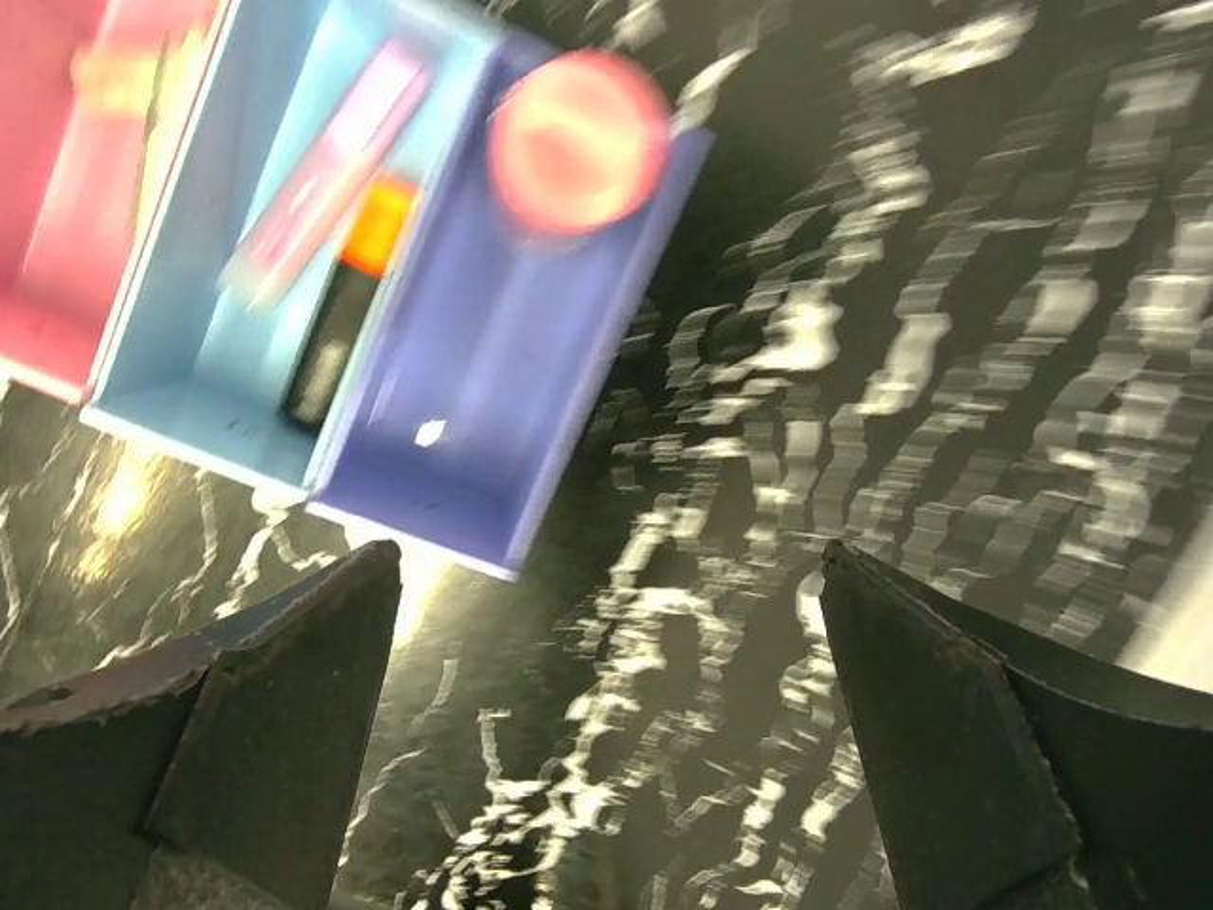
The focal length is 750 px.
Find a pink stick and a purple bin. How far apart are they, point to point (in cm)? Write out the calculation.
Pink stick: at (332, 167), depth ≈ 28.8 cm
Purple bin: at (474, 380), depth ≈ 32.5 cm
Difference across the image ≈ 9.3 cm
Depth difference = 32.5 − 28.8 = 3.7 cm
Total distance = √(difference across the image² + depth difference²) = √(9.3² + 3.7²) = 10.0 cm
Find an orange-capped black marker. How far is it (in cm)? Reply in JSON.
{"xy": [342, 313], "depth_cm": 31.1}
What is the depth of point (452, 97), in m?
0.300
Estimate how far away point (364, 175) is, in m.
0.293
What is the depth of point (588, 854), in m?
0.387
